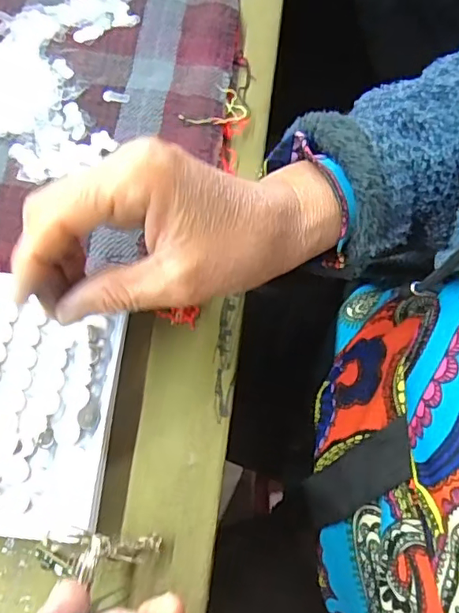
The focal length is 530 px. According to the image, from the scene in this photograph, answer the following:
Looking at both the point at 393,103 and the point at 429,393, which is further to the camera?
the point at 393,103

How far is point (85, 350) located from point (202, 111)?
186 mm

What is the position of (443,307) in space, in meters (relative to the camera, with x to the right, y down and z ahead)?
(0.107, 0.001, 0.269)

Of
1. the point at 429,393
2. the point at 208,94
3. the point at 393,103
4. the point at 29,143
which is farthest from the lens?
the point at 208,94

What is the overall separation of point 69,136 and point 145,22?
0.121 m

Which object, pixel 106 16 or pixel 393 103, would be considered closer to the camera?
pixel 393 103

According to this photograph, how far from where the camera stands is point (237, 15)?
1.346 feet

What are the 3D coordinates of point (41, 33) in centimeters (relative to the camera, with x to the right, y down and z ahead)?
(-13.7, -19.6, 38.0)

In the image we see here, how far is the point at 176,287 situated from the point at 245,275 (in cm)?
3.2

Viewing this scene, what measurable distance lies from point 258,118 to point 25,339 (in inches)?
8.80

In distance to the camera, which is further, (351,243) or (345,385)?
(345,385)

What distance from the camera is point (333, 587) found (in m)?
0.354

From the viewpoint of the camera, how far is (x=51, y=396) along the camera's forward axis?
0.254m

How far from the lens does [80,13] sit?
1.285 ft

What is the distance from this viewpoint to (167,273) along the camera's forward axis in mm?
219

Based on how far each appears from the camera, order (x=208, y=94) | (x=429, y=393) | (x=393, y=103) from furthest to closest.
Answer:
1. (x=208, y=94)
2. (x=393, y=103)
3. (x=429, y=393)

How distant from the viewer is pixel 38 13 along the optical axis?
0.393 m

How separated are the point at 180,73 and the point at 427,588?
357 millimetres

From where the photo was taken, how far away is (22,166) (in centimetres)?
32.5

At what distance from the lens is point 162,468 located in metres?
0.265

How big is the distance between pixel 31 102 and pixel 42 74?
30 mm

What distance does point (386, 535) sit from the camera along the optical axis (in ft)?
0.978

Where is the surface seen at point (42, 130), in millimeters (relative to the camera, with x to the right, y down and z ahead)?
(-123, -114, 341)
